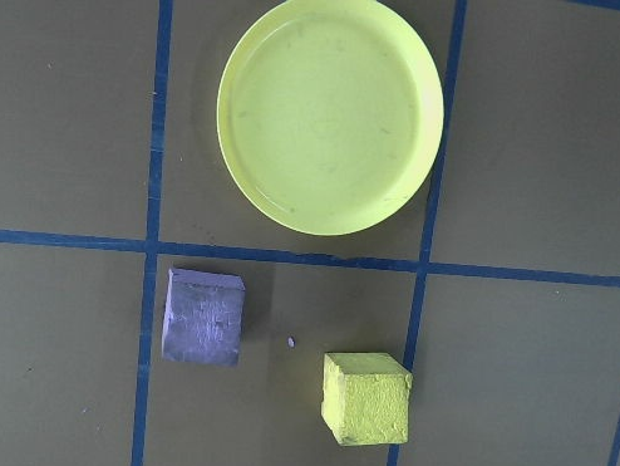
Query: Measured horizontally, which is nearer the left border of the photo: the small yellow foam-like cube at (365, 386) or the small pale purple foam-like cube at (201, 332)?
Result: the small pale purple foam-like cube
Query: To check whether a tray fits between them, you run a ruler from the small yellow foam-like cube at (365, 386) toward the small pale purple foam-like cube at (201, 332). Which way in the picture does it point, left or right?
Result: left
